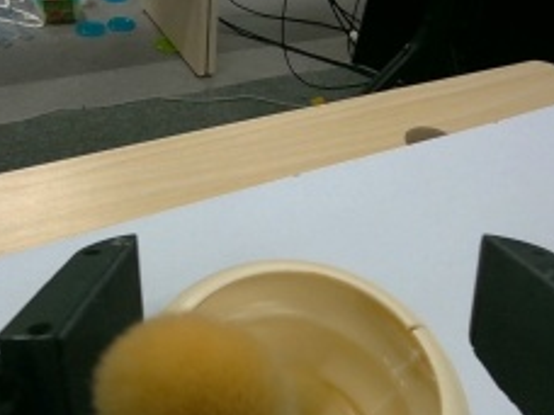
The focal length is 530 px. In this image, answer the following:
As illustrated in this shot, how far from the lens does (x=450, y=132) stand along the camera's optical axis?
1.564ft

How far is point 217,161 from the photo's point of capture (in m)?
0.409

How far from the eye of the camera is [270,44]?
2057 mm

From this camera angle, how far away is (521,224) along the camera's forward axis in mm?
362

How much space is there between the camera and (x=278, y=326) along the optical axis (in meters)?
0.191

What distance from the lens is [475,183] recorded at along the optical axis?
0.392 metres

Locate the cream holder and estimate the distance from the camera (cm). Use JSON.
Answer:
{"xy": [336, 353], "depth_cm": 19.6}

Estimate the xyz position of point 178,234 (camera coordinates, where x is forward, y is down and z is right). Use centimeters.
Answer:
(31.5, 1.6, -5.9)

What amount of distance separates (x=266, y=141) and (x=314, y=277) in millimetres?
269

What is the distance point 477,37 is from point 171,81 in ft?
3.145

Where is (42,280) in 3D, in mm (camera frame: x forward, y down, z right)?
(280, 39, -127)

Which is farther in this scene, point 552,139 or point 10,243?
point 552,139

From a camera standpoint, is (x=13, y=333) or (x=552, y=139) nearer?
(x=13, y=333)

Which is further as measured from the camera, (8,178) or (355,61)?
(355,61)

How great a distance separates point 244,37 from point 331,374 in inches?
79.28

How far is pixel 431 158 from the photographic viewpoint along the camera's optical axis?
1.336 ft

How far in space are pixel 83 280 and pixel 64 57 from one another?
76.21 inches

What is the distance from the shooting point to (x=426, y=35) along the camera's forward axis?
1437 millimetres
